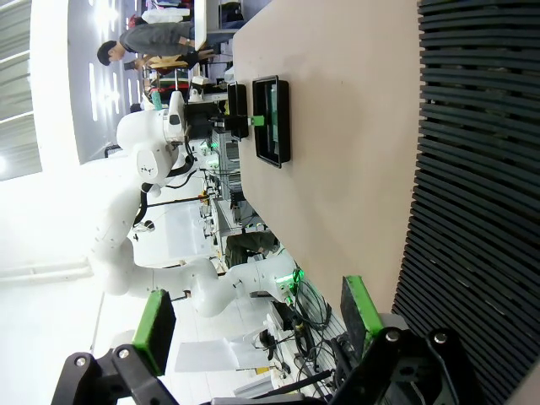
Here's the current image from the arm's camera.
Of pixel (525, 172) and pixel (355, 114), which is a longer way from the camera? Answer: pixel (355, 114)
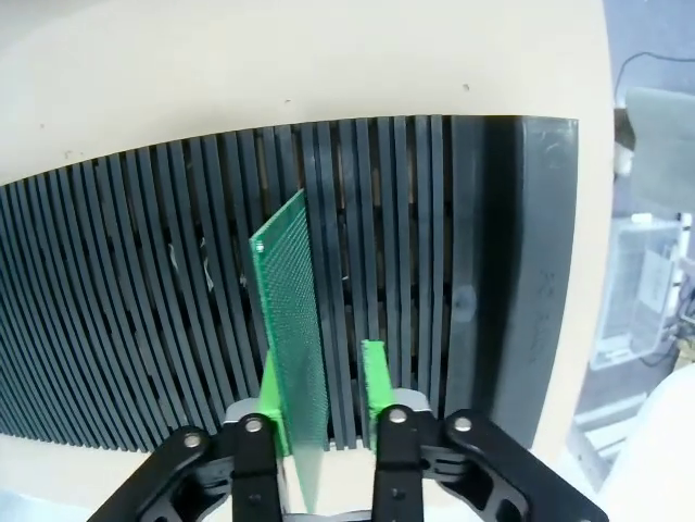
Of pixel (100, 419) and pixel (306, 216), which is a longer way from the camera? Answer: pixel (100, 419)
